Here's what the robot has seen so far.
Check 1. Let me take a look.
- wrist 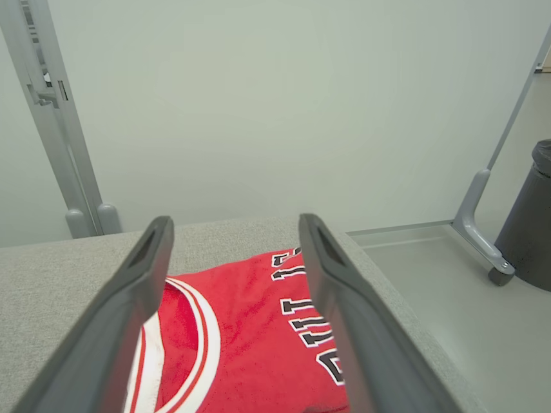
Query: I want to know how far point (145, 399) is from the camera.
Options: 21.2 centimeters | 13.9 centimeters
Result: 21.2 centimeters
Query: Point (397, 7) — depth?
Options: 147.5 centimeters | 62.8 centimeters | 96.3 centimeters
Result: 62.8 centimeters
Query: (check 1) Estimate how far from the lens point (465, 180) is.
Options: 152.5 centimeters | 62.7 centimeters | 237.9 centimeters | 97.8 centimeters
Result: 97.8 centimeters
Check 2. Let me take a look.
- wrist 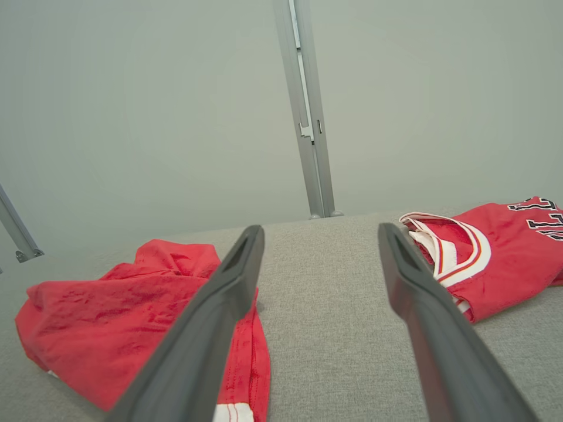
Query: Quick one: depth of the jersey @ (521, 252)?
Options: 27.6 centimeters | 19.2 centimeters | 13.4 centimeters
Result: 27.6 centimeters
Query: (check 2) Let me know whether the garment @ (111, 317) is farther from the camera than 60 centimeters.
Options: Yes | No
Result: No
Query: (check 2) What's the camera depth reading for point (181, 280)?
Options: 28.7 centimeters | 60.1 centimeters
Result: 28.7 centimeters
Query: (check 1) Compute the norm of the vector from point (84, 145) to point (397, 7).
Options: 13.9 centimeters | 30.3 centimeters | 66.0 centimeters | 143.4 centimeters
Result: 66.0 centimeters
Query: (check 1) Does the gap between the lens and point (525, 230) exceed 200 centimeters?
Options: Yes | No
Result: No
